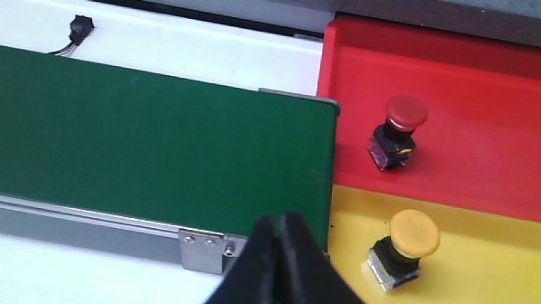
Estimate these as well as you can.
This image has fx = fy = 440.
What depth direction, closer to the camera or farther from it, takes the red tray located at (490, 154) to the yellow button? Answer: closer
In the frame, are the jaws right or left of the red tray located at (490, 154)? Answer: left
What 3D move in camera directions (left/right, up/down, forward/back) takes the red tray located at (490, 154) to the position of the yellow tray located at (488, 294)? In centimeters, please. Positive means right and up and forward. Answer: [-5.0, -11.5, -10.0]
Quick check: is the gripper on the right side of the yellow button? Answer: No
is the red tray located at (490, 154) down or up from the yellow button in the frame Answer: up
